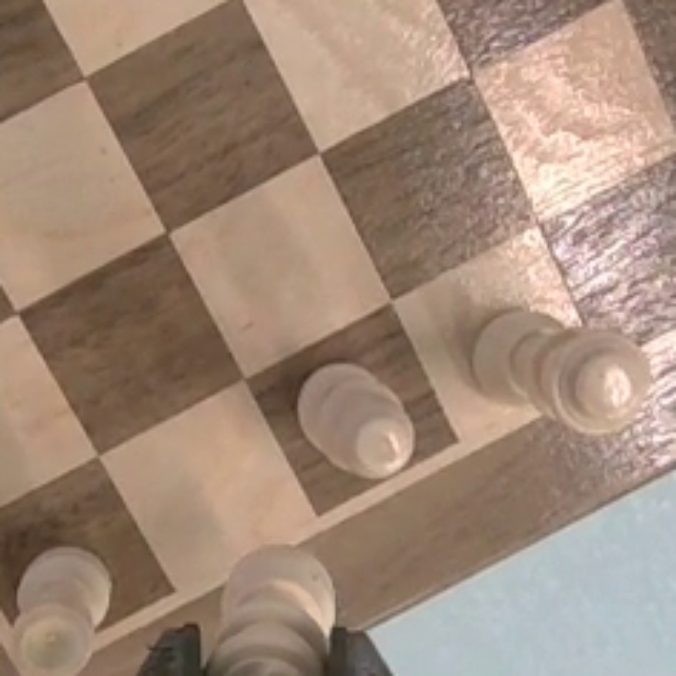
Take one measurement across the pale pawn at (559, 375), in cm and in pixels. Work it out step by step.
Actual size ≈ 1.3 cm
Opposite edges: (547, 414), (575, 329)
Size in the image = √((575 - 547)² + (414 - 329)²) = 89 px
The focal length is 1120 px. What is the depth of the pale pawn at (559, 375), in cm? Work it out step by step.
Depth = focal length × actual size / size in the image = 1120 × 1.3 / 89 = 16.4 cm
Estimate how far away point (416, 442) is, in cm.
21.3
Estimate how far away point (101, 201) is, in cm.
19.8
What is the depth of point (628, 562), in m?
0.249
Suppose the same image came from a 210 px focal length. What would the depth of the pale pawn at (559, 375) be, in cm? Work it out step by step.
Depth = focal length × actual size / size in the image = 210 × 1.3 / 89 = 3.1 cm
